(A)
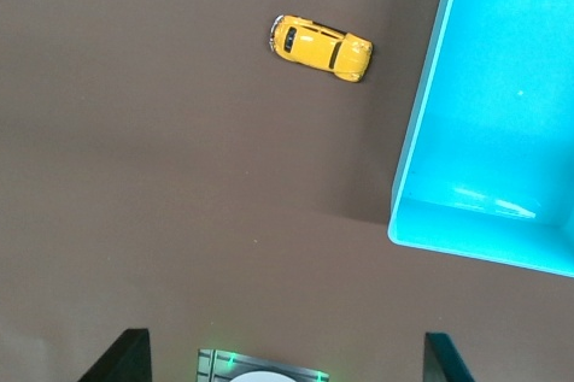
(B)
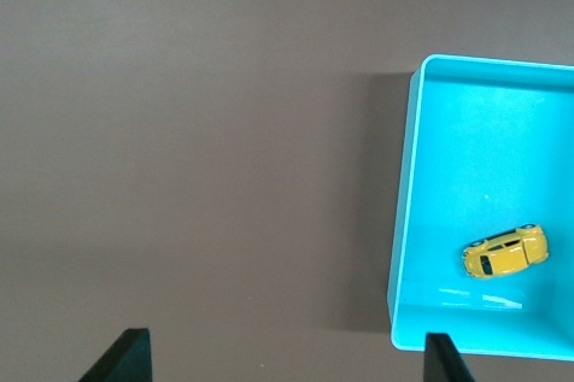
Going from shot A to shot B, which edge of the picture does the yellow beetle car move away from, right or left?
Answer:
left
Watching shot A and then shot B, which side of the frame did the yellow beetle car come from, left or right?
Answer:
left
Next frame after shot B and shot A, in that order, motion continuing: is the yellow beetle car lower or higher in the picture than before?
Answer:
higher
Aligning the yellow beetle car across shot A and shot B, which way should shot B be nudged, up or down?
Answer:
up
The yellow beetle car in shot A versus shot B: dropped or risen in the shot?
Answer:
risen
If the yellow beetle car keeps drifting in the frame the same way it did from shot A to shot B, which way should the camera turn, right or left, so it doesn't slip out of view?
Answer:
right
